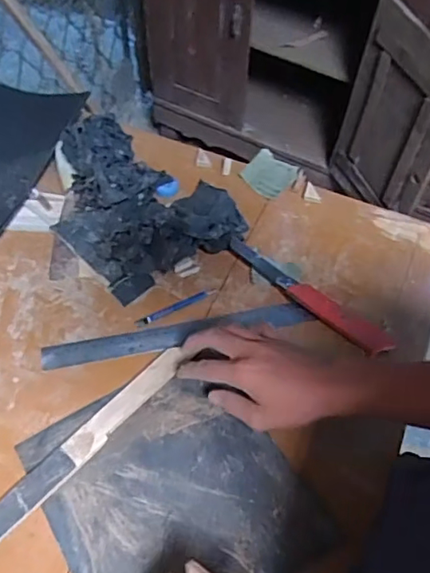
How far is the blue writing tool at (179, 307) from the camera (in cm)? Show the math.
Edges: (137, 326), (215, 290)
Real span across the line of sight ≈ 10.1 cm
Apparent span = √((215 - 137)² + (326 - 290)²) = 86 px
Focal length ≈ 550 px
Distance = focal length · real span / apparent span = 550 · 10.1 / 86 = 64.6 cm
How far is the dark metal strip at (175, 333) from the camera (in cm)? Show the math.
Edges: (40, 361), (306, 312)
Real span across the line of sight ≈ 31.0 cm
Apparent span = √((306 - 40)² + (361 - 312)²) = 270 px
Distance = focal length · real span / apparent span = 550 · 31.0 / 270 = 63.1 cm
